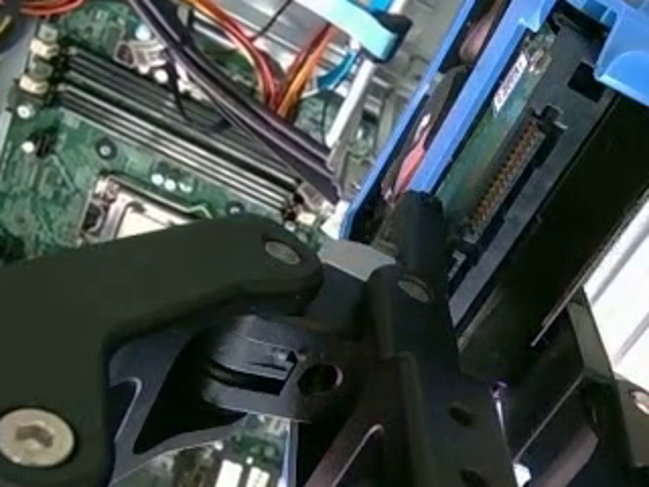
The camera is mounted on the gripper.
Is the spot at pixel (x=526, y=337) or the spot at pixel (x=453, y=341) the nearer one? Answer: The spot at pixel (x=453, y=341)
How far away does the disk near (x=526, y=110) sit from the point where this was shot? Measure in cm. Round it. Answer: Approx. 13 centimetres
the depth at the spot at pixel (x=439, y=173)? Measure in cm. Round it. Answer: Approx. 15 centimetres
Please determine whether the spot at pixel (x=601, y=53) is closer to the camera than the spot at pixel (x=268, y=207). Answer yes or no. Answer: Yes
